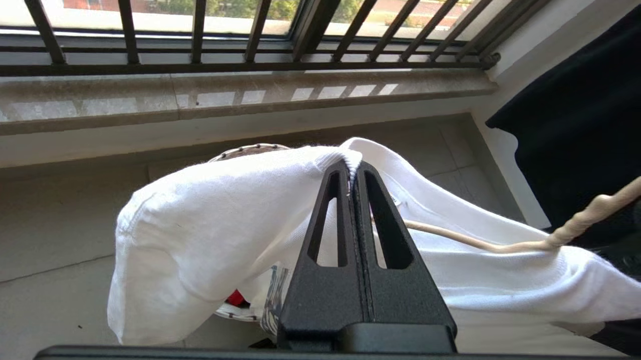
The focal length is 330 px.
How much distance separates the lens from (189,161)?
1012 millimetres

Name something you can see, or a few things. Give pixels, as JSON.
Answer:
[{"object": "laundry basket", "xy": [251, 148]}, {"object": "black garment", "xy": [575, 125]}]
